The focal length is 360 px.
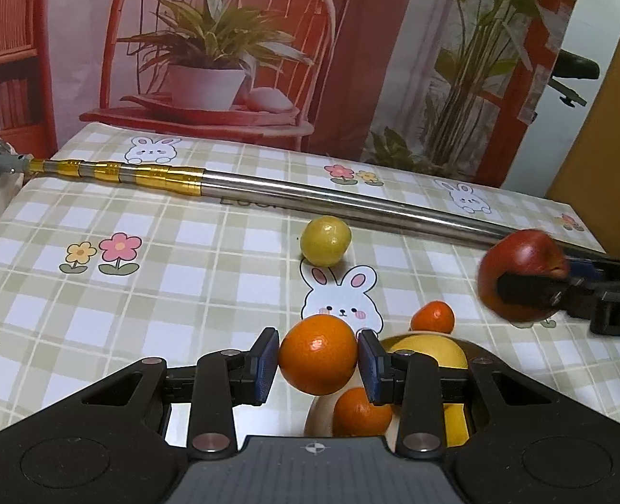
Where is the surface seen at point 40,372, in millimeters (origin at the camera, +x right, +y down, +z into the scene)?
(-187, 84, 185)

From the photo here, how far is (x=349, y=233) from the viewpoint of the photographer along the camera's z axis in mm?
309

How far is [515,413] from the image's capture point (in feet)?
0.204

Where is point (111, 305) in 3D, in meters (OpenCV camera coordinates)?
(-0.153, 0.041, 0.244)

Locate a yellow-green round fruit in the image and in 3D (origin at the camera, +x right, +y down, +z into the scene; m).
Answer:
[326, 242], at (0.014, -0.008, 0.299)

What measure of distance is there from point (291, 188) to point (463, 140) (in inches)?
19.66

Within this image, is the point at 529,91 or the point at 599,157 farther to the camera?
the point at 529,91

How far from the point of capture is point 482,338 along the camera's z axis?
0.968 ft

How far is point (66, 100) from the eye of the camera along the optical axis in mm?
506

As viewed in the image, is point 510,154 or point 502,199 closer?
point 502,199

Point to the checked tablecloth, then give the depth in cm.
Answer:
(132, 302), 25.0 cm

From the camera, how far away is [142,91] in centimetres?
54.0

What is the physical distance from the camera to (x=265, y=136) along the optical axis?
0.643 metres

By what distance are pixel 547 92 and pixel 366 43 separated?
2.035 feet

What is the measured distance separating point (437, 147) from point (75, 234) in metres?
0.668

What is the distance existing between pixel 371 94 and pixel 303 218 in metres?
0.369

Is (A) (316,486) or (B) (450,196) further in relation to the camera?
(B) (450,196)

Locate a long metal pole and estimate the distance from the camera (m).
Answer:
(347, 208), 0.371 m

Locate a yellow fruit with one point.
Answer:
(429, 352)

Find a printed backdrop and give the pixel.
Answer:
(276,24)

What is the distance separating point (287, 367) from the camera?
131 millimetres

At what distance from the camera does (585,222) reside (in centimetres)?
55.2
